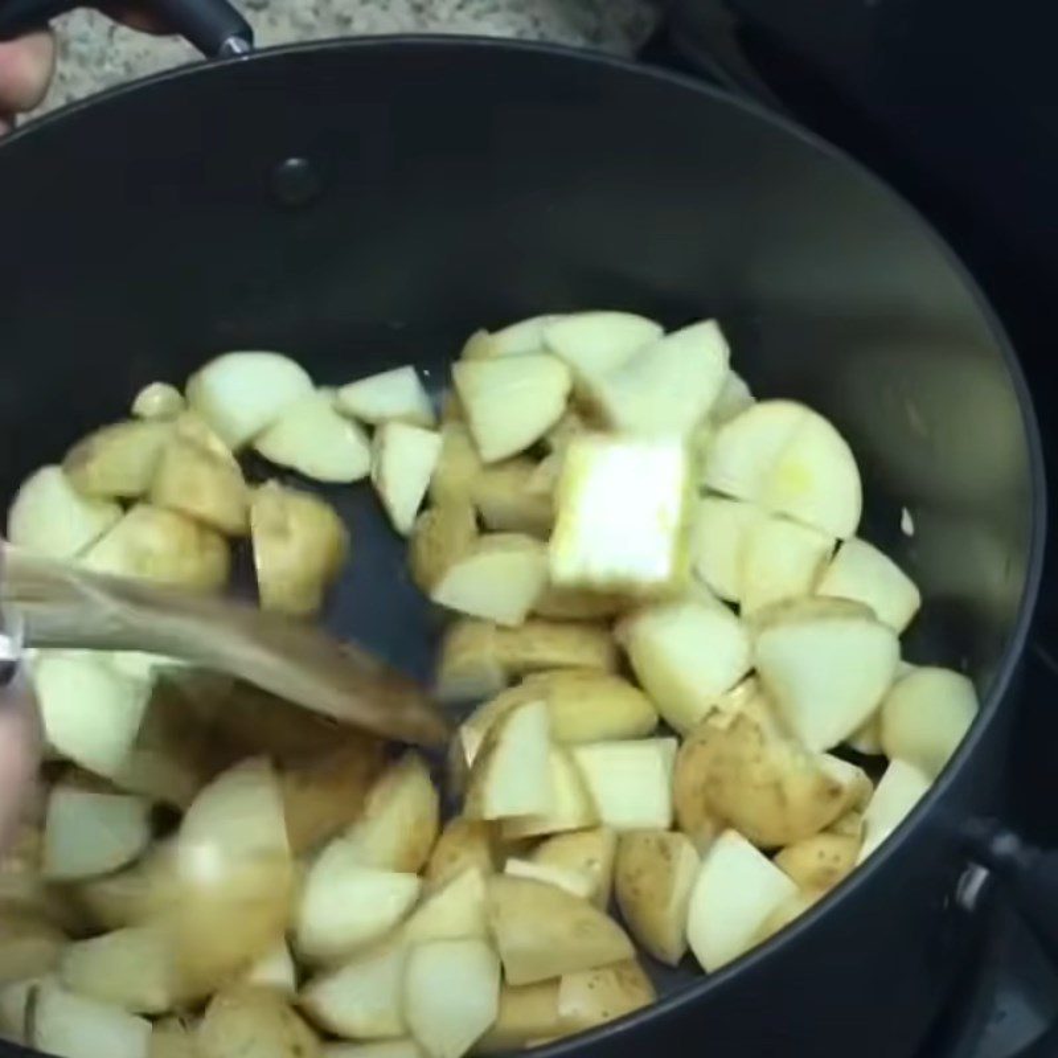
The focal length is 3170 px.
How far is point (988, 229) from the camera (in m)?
0.82
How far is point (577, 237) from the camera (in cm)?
90.0
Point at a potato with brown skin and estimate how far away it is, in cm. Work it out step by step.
Position in the image: (295, 548)
Endpoints: (288, 488), (302, 615)
Size in pixels = √((302 - 288)² + (615 - 488)²) = 128 px
Actual size ≈ 3.5 cm
Depth = focal length · actual size / size in pixels = 3170 · 3.5 / 128 = 86.7 cm
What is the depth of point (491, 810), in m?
0.80
